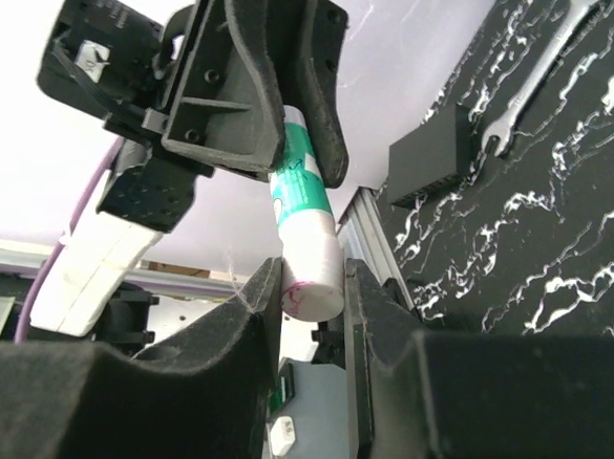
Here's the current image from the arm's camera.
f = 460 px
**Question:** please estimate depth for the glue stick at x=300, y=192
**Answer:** 0.155 m

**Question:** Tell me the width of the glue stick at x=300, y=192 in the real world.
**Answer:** 0.020 m

